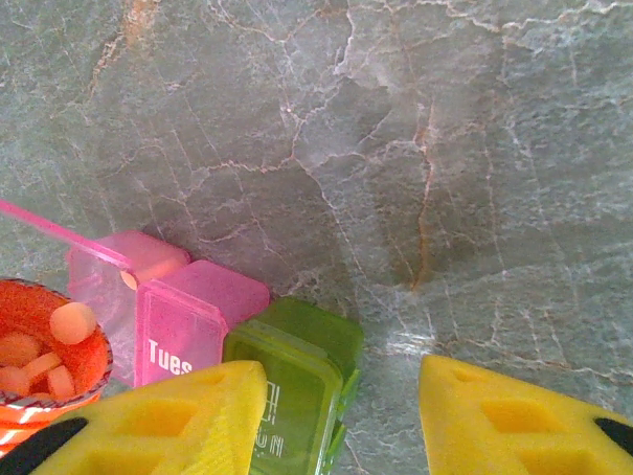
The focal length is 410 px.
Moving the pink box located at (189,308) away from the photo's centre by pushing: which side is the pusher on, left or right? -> Right
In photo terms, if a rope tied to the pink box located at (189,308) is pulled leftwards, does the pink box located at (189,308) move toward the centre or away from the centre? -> Away from the centre
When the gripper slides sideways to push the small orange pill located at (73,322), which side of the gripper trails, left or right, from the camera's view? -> Right
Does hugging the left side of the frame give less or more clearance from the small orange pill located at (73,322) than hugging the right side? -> Less
